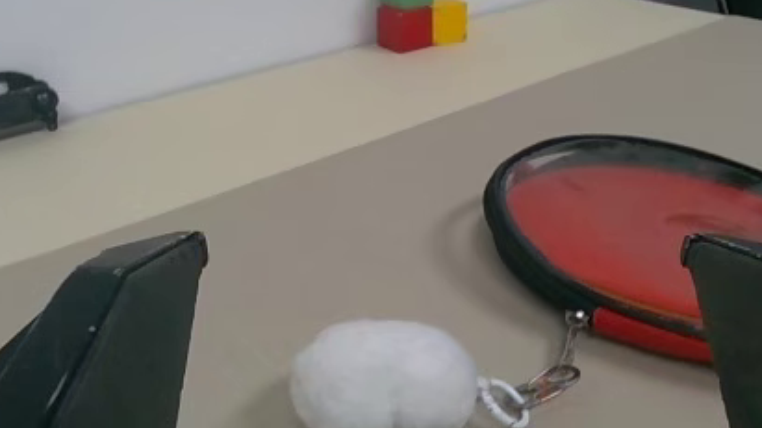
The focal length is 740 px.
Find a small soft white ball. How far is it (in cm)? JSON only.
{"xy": [377, 384], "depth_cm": 24.7}
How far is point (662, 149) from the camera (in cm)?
43.0
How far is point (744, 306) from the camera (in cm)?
8.9
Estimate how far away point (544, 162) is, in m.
0.43
